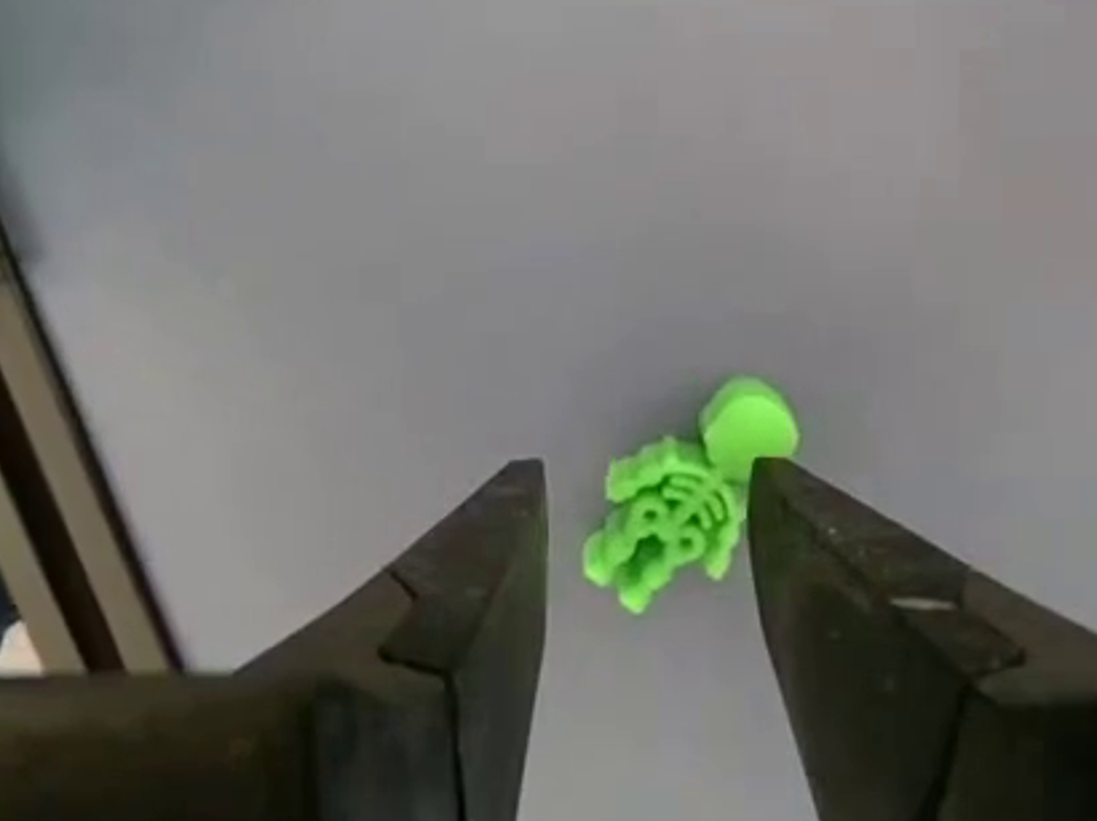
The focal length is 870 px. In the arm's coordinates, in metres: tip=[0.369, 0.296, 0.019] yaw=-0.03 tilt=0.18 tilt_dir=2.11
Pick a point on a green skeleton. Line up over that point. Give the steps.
Green skeleton: at (675, 501)
Spot straight below the gripper: (650, 482)
Error right in the image ≈ 0.003 m
Error up in the image ≈ -0.003 m
Image right, in the arm's axes = (cos(yaw), sin(yaw)) = (cos(-0.03), sin(-0.03)) = (1.000, -0.030)
Image up, in the arm's axes = (-sin(yaw), cos(yaw)) = (0.030, 1.000)
Move = error right × image right + error up × image up = 0.003 × (1.000, -0.030) + (-0.003) × (0.030, 1.000) = (0.003, -0.003) m
Target = tip + move = (0.369, 0.296) + (0.003, -0.003) = (0.372, 0.293) m
Length of the move = √(0.003² + (-0.003)²) = 0.004 m
Lined up before moving (within 0.02 m)? 0.004 < 0.02, so yes
